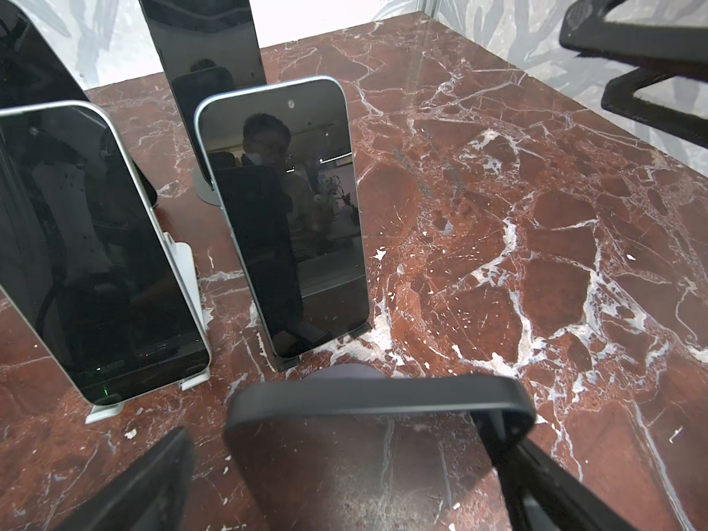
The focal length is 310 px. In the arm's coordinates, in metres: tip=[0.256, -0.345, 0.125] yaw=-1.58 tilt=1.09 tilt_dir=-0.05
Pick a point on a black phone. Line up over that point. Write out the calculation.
Black phone: at (42, 197)
Where the gripper would land: (342, 448)
Error right in the picture ~ -0.132 m
Error up in the picture ~ 0.091 m
Picture right, in the arm's axes = (cos(yaw), sin(yaw)) = (cos(-1.58), sin(-1.58)) = (-0.009, -1.000)
Picture up, in the arm's axes = (-sin(yaw), cos(yaw)) = (1.000, -0.009)
Move = error right * picture right + error up * picture up = -0.132 * (-0.009, -1.000) + 0.091 * (1.000, -0.009) = (0.092, 0.131) m
Target = tip + move = (0.256, -0.345) + (0.092, 0.131) = (0.348, -0.214) m
Distance to move = sqrt(0.092**2 + 0.131**2) = 0.160 m
Lined up to begin with (within 0.02 m)? 0.160 >= 0.02, so no
